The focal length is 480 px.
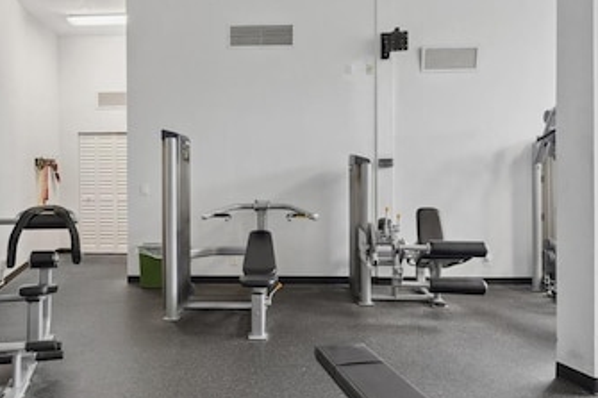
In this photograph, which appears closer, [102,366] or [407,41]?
[102,366]

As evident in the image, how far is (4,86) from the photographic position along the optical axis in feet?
15.7

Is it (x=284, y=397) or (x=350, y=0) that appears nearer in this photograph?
(x=284, y=397)

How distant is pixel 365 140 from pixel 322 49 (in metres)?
1.09

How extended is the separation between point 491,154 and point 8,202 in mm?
5215

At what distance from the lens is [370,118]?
5384 millimetres

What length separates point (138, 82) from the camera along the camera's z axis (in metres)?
5.11

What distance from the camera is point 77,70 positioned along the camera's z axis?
6.83m

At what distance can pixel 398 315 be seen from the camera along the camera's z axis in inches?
170

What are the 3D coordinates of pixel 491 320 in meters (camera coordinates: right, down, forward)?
(1.53, 0.99, 4.18)

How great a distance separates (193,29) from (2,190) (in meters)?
2.65

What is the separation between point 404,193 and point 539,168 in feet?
4.39

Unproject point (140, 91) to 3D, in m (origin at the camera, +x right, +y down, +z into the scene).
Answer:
(-1.76, -1.17, 5.12)

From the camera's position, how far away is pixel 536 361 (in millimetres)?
3250

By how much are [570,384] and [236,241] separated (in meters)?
3.30

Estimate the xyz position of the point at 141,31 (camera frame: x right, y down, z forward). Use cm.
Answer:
(-174, -183, 511)

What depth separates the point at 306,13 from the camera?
534 centimetres

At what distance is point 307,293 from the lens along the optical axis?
500cm

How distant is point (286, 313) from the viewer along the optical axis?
13.9ft

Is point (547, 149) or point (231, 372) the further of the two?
point (547, 149)

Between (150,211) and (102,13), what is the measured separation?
279 centimetres
